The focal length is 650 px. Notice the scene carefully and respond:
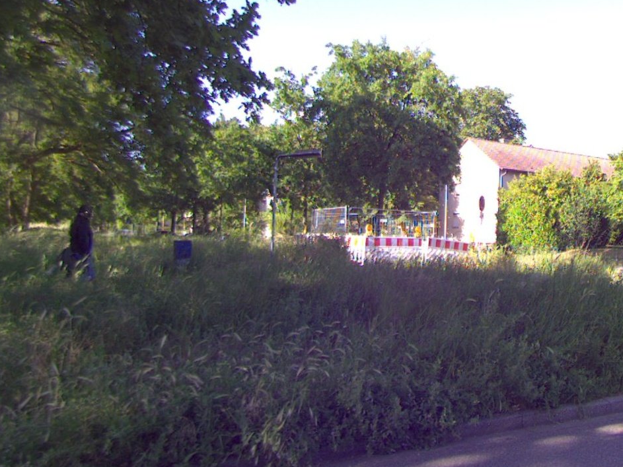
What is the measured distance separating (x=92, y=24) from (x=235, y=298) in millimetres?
3047

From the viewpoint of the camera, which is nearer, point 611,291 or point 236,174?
point 611,291

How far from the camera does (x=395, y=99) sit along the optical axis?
31768 mm

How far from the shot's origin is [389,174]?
3000 cm

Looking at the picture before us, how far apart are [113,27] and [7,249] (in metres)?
10.6

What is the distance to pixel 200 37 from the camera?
18.5 feet

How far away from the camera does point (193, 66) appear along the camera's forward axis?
6.22m

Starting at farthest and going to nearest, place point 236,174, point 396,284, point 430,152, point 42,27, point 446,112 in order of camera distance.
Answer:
point 236,174
point 446,112
point 430,152
point 396,284
point 42,27

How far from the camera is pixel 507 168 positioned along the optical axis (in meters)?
55.6

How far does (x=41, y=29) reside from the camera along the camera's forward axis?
22.7 ft

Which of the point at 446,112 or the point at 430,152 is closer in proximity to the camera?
the point at 430,152

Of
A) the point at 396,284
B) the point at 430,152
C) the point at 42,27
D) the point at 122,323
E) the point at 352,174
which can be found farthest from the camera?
the point at 352,174

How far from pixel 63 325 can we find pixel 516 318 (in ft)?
14.2

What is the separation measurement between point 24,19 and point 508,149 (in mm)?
56036

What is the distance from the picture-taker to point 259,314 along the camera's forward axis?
6.69m

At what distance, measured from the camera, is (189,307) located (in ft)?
24.3

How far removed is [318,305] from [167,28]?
10.4 ft

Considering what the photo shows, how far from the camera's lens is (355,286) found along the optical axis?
7.79 meters

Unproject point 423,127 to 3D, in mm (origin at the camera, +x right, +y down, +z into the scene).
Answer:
(5266, -4819, 30340)

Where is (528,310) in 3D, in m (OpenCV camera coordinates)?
(2.31, 0.80, 6.68)

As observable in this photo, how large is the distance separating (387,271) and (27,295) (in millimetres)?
4051

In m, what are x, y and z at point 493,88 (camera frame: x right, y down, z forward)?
(21.81, -16.94, 75.76)
